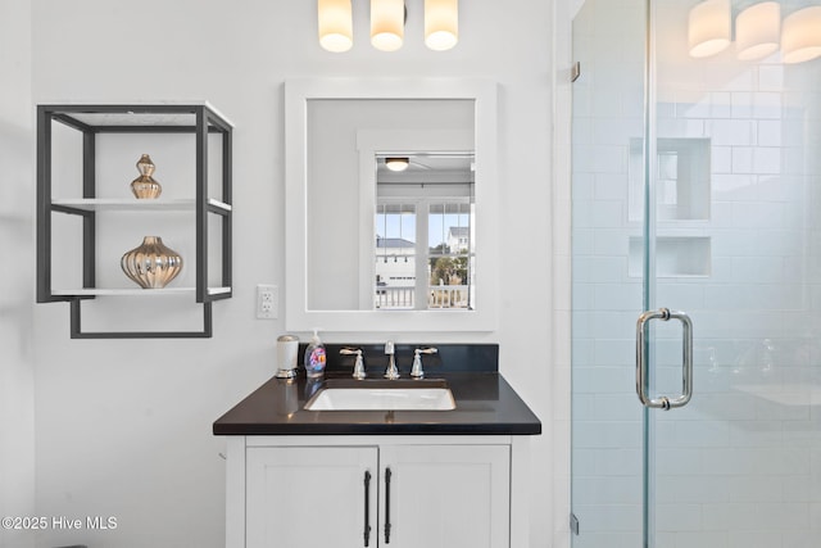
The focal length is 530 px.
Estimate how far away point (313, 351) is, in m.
1.815
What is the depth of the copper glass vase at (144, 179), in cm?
178.8
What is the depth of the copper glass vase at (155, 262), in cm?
177.5
